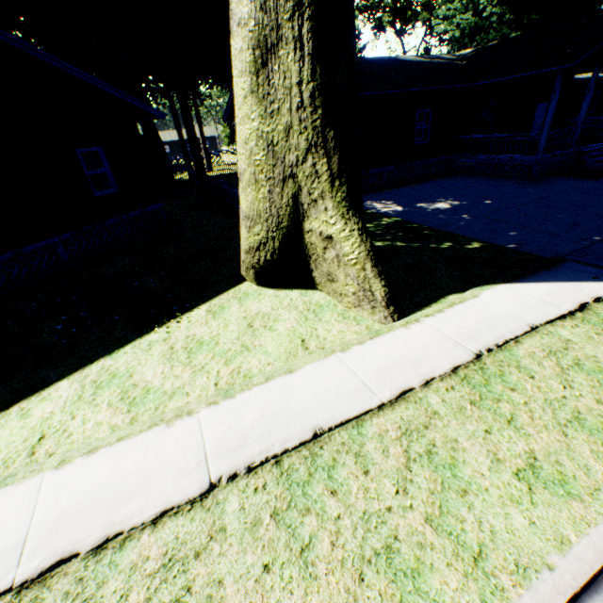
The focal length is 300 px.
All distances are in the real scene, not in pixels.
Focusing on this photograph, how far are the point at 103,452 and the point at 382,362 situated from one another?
12.8 ft

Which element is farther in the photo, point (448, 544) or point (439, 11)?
point (439, 11)

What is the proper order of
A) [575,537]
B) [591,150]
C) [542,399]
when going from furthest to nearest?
[591,150]
[542,399]
[575,537]

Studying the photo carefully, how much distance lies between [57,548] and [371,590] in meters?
2.91

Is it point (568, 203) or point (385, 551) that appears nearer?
point (385, 551)

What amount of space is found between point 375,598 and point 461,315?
14.4 feet

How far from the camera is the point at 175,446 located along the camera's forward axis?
3.70 m

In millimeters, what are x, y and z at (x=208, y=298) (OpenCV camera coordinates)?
(-2254, -80, 7324)

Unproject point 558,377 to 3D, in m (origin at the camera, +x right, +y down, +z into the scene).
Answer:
(3.40, 1.00, 3.99)

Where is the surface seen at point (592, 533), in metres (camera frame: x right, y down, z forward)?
(2.44, 1.95, 2.53)

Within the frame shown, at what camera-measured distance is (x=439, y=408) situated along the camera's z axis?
12.4 feet

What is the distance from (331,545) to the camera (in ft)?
8.68

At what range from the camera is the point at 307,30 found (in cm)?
508

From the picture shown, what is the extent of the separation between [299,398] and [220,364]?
5.51 ft

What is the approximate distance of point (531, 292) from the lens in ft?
19.2

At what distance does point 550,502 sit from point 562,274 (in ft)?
17.6

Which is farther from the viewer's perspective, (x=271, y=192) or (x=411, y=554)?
(x=271, y=192)

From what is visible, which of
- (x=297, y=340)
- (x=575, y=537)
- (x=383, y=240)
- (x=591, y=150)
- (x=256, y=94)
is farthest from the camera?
(x=591, y=150)

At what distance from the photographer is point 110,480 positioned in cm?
341

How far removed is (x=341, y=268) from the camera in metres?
6.05

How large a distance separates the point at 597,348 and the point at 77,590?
22.0 ft

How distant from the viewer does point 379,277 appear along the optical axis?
571 centimetres

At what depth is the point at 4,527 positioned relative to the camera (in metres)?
3.08
